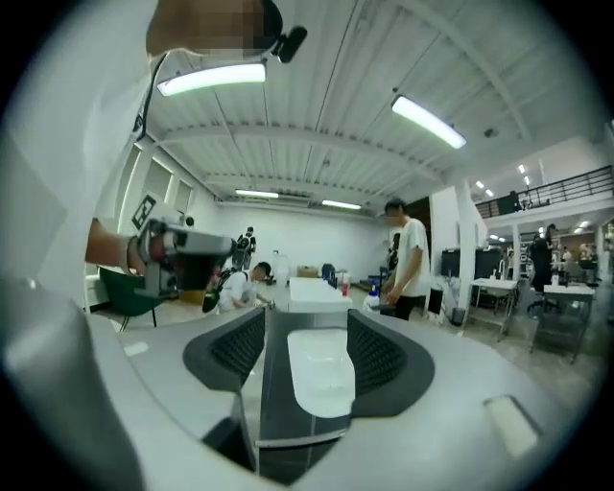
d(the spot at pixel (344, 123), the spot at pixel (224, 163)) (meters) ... 2.6
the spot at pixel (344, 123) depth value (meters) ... 1.6
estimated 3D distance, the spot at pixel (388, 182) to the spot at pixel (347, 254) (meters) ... 2.6
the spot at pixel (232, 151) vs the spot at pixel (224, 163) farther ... spot at pixel (224, 163)
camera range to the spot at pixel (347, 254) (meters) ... 4.8
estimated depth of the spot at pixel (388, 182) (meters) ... 2.8
